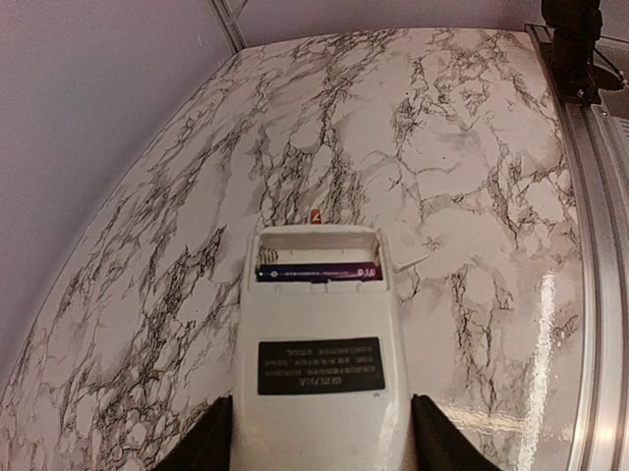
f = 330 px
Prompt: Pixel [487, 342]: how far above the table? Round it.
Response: Its height is 0.00 m.

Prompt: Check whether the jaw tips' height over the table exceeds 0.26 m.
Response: no

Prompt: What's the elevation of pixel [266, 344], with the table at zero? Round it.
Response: It's 0.17 m up.

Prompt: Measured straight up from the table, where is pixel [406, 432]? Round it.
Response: Its height is 0.16 m.

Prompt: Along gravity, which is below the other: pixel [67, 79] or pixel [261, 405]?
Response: It's pixel [261, 405].

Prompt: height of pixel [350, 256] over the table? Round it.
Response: It's 0.15 m up.

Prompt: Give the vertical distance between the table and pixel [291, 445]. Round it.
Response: It's 0.17 m up.

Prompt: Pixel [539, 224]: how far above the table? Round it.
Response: It's 0.00 m up.

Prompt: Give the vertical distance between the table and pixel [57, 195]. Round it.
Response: Its height is 0.08 m.

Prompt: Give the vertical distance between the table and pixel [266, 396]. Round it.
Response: Its height is 0.17 m.

